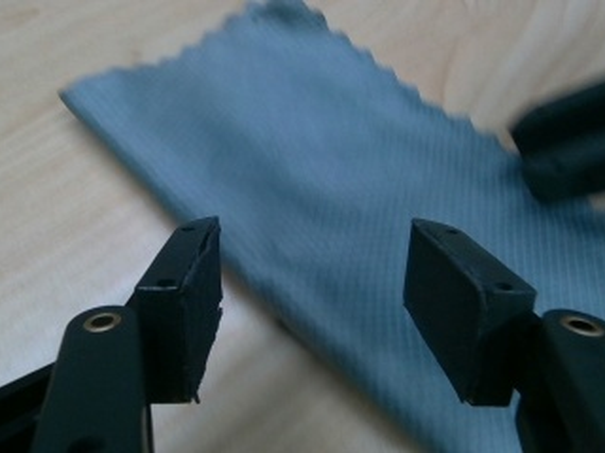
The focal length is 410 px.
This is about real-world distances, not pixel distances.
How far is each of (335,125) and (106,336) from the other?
13.7 cm

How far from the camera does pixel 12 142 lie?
0.156m

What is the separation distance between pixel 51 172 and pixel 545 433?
167 millimetres

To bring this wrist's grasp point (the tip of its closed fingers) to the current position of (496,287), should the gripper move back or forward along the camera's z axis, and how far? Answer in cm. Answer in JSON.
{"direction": "back", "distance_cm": 4.4}

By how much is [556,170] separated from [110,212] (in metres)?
0.159

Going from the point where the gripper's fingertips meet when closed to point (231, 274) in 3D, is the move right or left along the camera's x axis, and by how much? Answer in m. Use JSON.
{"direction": "left", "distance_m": 0.026}

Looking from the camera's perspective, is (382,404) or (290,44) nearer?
(382,404)

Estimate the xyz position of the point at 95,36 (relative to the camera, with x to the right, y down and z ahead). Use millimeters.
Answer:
(-100, -92, 191)

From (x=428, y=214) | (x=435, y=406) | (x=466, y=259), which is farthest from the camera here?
(x=428, y=214)

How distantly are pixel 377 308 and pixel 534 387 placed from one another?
5.6 cm

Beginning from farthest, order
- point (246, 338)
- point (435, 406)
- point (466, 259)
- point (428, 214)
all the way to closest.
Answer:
1. point (428, 214)
2. point (246, 338)
3. point (435, 406)
4. point (466, 259)

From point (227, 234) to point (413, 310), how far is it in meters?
0.065

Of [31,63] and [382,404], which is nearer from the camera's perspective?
[382,404]

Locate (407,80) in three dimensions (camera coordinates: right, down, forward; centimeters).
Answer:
(4.9, -6.9, 19.7)

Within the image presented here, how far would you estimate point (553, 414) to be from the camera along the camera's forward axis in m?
0.063

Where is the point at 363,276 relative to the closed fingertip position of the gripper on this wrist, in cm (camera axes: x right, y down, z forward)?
(1.7, 0.8, 1.4)

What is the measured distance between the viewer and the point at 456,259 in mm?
80

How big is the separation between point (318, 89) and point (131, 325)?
0.485 feet

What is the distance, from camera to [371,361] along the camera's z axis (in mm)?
125

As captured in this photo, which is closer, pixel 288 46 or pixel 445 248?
pixel 445 248

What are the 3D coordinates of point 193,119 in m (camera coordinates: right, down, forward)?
(-0.045, -0.044, 0.165)

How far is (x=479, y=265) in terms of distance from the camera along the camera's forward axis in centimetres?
7.8

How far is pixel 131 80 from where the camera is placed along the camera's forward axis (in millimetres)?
171

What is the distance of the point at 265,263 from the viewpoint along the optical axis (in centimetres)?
13.8

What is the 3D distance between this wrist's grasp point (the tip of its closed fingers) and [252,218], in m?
0.040

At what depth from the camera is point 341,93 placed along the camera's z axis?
0.608ft

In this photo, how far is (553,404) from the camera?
0.063 m
